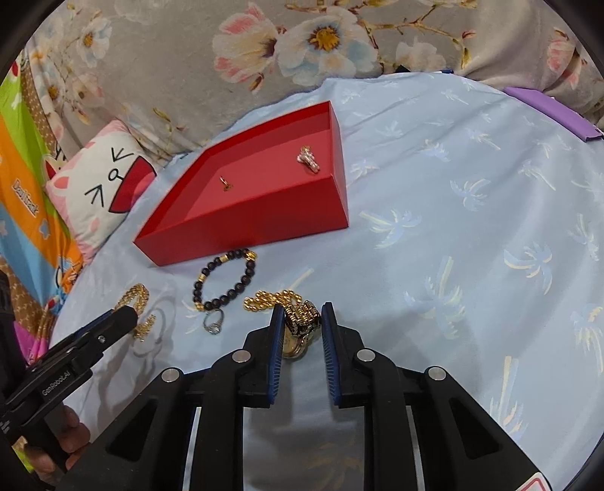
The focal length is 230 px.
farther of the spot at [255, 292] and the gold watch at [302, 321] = spot at [255, 292]
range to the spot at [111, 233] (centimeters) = 49.8
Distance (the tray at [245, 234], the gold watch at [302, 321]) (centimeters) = 10.1
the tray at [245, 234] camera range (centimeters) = 19.8
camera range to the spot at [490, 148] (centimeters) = 18.6
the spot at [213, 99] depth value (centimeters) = 48.1
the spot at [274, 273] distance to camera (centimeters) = 18.1
